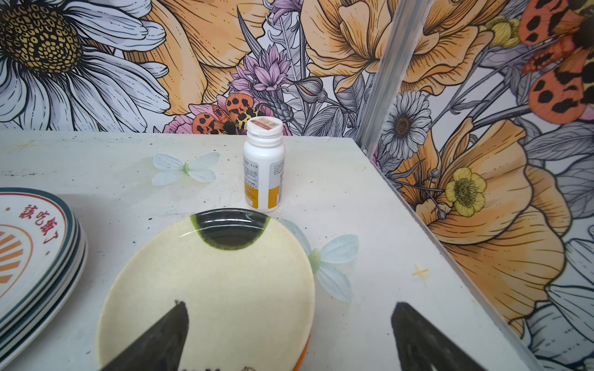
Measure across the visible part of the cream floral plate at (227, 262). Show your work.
Actual span ≈ 15.0 cm
Edges: (110, 289), (314, 289)
Apparent span = 314 − 110 = 204 px
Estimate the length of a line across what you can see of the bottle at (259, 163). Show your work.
Actual span ≈ 4.6 cm
Edges: (243, 162), (283, 166)
Apparent span = √((283 − 243)² + (166 − 162)²) = 40 px
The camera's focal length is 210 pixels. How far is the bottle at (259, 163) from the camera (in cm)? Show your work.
Depth = focal length × actual span ÷ apparent span = 210 × 4.6 ÷ 40 = 24.1 cm
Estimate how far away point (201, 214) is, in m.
0.209
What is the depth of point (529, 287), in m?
0.237
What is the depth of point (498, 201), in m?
0.262
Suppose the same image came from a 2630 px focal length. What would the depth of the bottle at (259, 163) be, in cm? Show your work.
Depth = focal length × actual span ÷ apparent span = 2630 × 4.6 ÷ 40 = 302.4 cm
